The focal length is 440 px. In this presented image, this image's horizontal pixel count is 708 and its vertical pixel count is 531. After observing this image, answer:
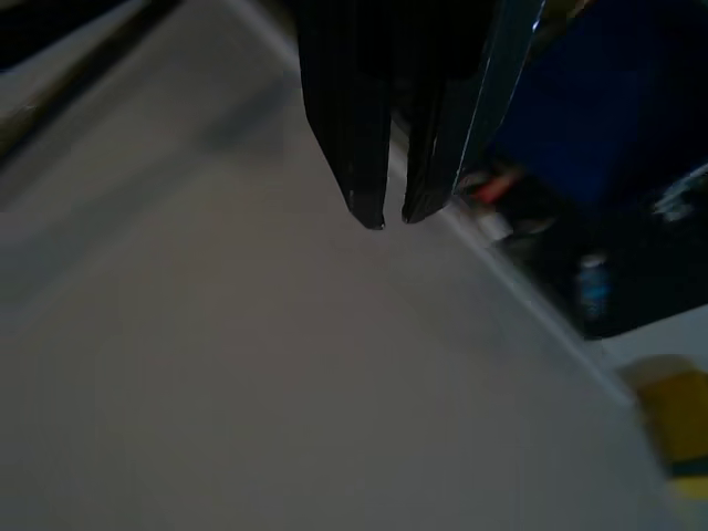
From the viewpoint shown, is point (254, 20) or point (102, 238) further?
point (254, 20)

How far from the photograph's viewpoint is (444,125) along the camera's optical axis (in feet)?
0.233

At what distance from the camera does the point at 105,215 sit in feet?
1.018

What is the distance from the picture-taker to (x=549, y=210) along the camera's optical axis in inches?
36.34

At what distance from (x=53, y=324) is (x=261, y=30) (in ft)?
1.770

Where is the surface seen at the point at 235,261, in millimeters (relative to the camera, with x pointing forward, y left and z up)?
(383, 101, 10)

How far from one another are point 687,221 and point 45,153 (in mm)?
1092

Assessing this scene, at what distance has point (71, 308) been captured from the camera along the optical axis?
262 millimetres

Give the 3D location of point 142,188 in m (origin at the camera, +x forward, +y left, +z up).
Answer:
(0.346, 0.163, 0.066)

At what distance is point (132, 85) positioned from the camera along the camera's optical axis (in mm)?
392

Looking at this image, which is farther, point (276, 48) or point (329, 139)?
point (276, 48)

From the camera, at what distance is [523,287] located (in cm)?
97.7

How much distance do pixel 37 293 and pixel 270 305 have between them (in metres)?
0.175

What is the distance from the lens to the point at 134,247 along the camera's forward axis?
315mm

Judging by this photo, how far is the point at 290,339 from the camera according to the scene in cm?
38.8

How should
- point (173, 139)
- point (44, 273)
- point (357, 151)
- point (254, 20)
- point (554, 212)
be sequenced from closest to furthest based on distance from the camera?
1. point (357, 151)
2. point (44, 273)
3. point (173, 139)
4. point (254, 20)
5. point (554, 212)

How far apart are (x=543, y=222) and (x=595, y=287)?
8.26 inches

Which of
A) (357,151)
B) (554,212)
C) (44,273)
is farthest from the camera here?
(554,212)

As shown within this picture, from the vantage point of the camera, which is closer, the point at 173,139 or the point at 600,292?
the point at 173,139

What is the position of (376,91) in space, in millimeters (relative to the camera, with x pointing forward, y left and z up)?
(67, -4, 27)

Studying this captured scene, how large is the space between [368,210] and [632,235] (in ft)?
3.430

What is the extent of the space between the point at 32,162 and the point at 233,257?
154mm

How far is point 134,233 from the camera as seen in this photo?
0.321m
